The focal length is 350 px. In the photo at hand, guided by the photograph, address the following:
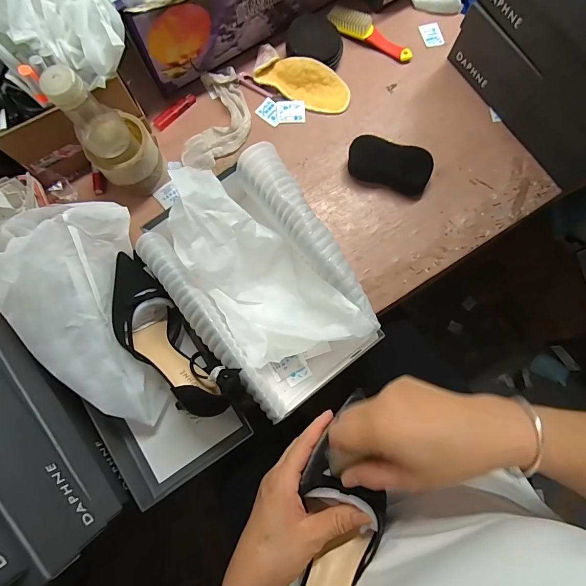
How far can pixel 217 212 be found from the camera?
16.16 inches

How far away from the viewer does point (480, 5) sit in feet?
1.646

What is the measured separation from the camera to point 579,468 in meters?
0.263

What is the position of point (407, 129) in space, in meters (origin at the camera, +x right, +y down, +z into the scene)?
(0.189, -0.272, 0.576)

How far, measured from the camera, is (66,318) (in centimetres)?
42.3

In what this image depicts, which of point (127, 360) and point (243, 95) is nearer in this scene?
point (127, 360)

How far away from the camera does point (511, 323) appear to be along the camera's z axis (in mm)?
1176

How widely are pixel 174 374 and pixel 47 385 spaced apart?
155 mm

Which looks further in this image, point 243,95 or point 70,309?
point 243,95

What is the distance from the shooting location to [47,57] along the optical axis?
1.370 feet

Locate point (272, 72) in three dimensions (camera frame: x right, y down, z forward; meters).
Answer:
(-0.033, -0.361, 0.570)

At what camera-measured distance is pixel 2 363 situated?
15.96 inches

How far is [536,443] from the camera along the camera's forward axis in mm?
240

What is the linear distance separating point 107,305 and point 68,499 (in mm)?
216

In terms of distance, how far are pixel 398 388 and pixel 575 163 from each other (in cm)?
48.3

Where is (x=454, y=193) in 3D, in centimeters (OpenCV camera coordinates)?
(25.8, -15.9, 55.3)

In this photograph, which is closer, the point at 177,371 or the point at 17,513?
the point at 17,513

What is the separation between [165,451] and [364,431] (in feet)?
1.080

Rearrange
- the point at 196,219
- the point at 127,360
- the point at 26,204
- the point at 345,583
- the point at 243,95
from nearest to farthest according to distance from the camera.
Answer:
the point at 345,583, the point at 196,219, the point at 127,360, the point at 26,204, the point at 243,95

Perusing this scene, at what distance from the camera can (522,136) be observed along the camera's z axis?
55.4 cm

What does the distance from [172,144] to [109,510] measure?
0.515 metres

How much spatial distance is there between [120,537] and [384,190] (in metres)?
1.362

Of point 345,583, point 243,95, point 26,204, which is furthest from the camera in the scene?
point 243,95
